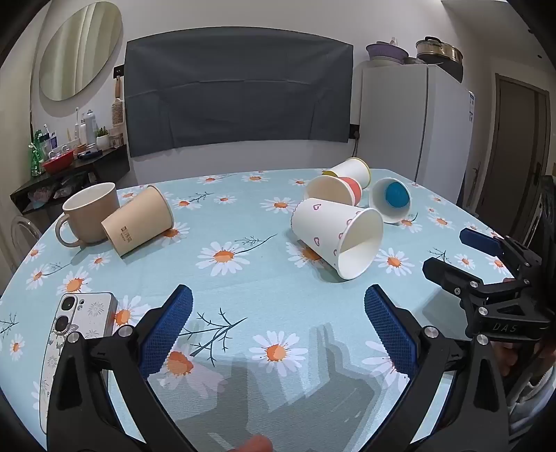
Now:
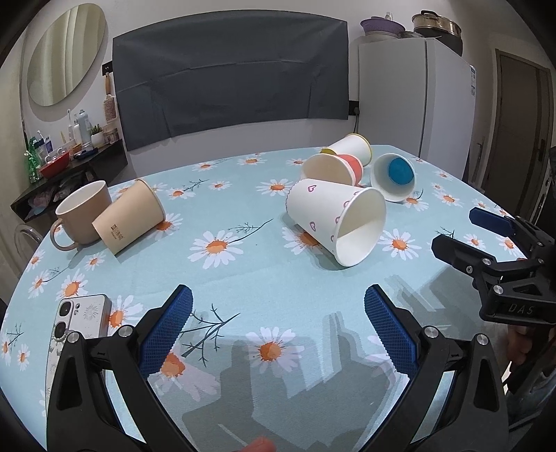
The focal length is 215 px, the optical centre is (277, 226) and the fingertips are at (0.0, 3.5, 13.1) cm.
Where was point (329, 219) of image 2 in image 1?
[332, 235]
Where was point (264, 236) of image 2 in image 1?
[269, 250]
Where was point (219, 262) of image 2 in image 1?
[226, 270]
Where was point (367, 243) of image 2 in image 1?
[365, 259]
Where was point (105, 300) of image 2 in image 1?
[111, 298]
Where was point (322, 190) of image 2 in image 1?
[326, 208]
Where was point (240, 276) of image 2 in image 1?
[247, 284]
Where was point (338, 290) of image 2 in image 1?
[337, 300]
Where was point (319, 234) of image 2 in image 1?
[322, 249]
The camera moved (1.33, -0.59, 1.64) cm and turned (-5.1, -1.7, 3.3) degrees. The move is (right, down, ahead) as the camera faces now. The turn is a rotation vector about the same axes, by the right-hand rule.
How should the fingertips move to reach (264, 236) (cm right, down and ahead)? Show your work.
Match in image 1: (269, 250)
Lens distortion: small
With the camera's turn undone = (269, 250) rotated by (5.1, 1.7, -3.3) degrees = (276, 231)
Shift in x = 276 - 264 = 12 px
Pixels from centre = 276 - 277 = -1 px
Depth = (focal length * move right - pixels from centre * move ahead) / shift = (215 * 1.33 - (-1) * 1.64) / 12 = (285.95 - (-1.64)) / 12 = 287.59 / 12 = 24.0 cm
Right of the camera = (x - centre x) * depth / focal length = (264 - 277) * 24.0 / 215 = -1.5 cm
Down from the camera = (y - centre y) * depth / focal length = (236 - 226) * 24.0 / 215 = 1.1 cm
Offset = (right, down, depth) - fingertips = (-1.5, 1.1, 24.0) - (0.0, 3.5, 13.1) = (-1.5, -2.4, 10.9) cm
Would closing now pinch that exact spot? no
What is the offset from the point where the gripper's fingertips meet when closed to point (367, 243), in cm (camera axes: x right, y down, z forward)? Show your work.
Match in image 1: (365, 259)
Lens distortion: small
With the camera's turn undone = (365, 259) rotated by (5.1, 1.7, -3.3) degrees = (373, 235)
Shift in y = 235 - 243 = -8 px, too small to triangulate
Depth by eye: about 21.1 cm
Right of the camera: about 9.4 cm
Down from the camera: about 1.8 cm
Offset = (right, down, depth) - fingertips = (9.4, 1.8, 21.1) - (0.0, 3.5, 13.1) = (9.4, -1.7, 8.0) cm
Would closing now pinch that exact spot? no
